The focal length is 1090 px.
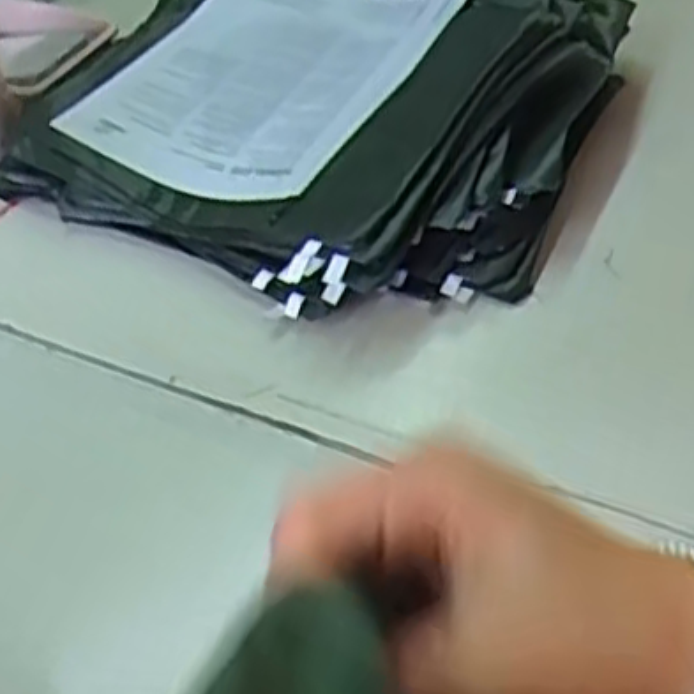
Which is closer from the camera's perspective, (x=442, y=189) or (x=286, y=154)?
(x=442, y=189)

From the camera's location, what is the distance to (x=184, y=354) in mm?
691

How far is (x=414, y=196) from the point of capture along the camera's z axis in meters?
0.68

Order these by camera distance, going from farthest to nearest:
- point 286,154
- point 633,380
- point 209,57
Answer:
1. point 209,57
2. point 286,154
3. point 633,380

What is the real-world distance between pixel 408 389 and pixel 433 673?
418 millimetres

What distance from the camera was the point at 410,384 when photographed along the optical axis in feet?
2.20

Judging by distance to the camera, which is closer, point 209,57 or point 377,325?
point 377,325

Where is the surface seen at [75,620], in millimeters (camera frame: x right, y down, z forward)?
(-144, 145, 587)

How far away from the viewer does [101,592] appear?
0.60 m

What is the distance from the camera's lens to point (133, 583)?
0.60 meters

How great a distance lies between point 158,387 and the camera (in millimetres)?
680

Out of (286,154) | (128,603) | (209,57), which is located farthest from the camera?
(209,57)

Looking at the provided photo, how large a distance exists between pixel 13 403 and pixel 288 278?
7.41 inches

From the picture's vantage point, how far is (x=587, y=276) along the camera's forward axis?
728mm

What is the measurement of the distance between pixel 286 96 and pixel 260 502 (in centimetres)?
35.7

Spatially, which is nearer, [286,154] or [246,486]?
[246,486]

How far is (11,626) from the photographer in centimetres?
58.9

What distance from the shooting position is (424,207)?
68.9cm

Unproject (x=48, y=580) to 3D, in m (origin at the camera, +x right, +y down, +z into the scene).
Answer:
(-0.164, 0.128, 0.606)

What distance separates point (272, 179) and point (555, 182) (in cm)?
19.3

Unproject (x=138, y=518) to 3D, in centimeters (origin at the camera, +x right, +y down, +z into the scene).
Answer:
(-11.8, 9.7, 62.5)

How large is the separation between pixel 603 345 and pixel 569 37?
244mm

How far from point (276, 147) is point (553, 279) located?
223 millimetres
